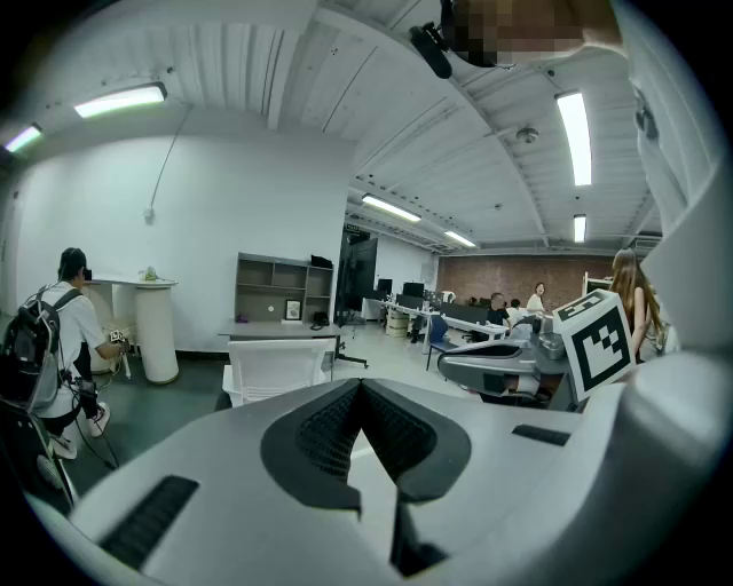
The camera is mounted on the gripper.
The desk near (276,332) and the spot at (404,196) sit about three hundred twenty-nine centimetres from each other.
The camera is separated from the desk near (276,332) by one hundred twenty-six centimetres.
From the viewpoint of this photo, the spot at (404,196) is three hundred twelve centimetres away.
